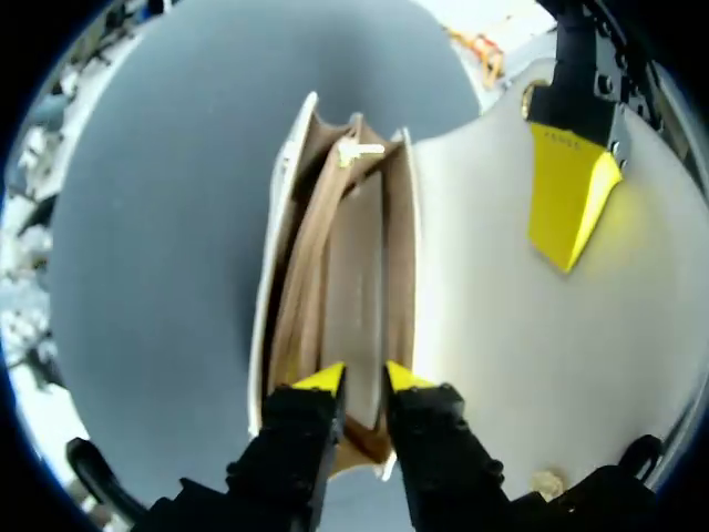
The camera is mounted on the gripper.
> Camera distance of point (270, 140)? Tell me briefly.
19.4cm or so.
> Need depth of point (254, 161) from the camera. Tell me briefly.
Looks like 18.7cm.
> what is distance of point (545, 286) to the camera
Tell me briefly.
Around 6.6cm.
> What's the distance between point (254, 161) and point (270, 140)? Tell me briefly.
2.9cm
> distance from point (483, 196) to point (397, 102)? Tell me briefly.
Close to 27.2cm.
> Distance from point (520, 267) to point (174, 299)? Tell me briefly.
It's about 23.9cm.
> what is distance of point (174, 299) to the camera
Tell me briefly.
The camera is 15.5cm from point (174, 299).
